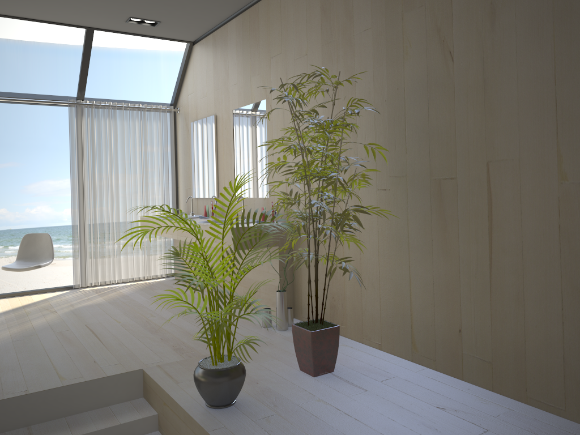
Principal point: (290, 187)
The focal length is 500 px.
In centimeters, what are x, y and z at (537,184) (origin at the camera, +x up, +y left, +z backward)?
(1, -115, -232)

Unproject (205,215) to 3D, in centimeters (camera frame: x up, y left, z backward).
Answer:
(-29, 87, -519)

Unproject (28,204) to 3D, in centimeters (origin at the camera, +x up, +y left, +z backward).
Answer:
(-50, 754, -1446)

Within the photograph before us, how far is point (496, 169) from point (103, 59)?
49.1 ft

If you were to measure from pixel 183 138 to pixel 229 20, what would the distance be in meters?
1.69

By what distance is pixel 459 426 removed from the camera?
7.17ft

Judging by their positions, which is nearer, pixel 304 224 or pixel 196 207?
pixel 304 224

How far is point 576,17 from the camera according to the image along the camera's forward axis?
215 centimetres

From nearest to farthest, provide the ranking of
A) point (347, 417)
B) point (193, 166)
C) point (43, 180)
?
point (347, 417), point (193, 166), point (43, 180)

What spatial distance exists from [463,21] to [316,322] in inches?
72.6

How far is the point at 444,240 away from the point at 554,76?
1010mm

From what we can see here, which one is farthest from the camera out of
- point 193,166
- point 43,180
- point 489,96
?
point 43,180

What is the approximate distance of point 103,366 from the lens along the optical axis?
307 centimetres

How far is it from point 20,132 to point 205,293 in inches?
464

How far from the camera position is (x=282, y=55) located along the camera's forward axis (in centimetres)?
414

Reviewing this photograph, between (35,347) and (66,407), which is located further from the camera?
(35,347)

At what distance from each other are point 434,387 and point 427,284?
1.83 ft

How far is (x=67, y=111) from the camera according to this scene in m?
14.9

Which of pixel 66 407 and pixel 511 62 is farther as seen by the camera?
pixel 66 407

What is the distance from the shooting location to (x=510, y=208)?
244 cm

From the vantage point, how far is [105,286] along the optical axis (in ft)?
18.8

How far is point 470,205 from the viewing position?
2632 mm

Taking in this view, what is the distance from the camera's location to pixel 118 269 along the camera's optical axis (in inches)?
227
